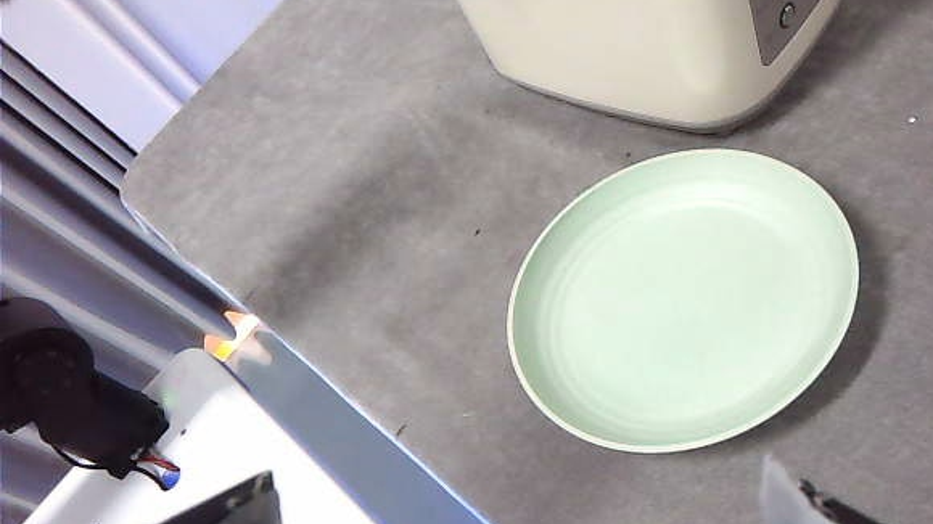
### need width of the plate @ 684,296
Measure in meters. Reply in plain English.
The width of the plate @ 684,296 is 0.20 meters.

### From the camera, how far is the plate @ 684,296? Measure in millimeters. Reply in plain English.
The range from the camera to the plate @ 684,296 is 426 millimeters.

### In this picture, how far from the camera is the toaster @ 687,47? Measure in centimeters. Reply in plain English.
The toaster @ 687,47 lies at roughly 40 centimeters from the camera.

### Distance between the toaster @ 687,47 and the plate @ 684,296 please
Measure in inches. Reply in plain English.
Measured in 3D, the distance from the toaster @ 687,47 to the plate @ 684,296 is 5 inches.

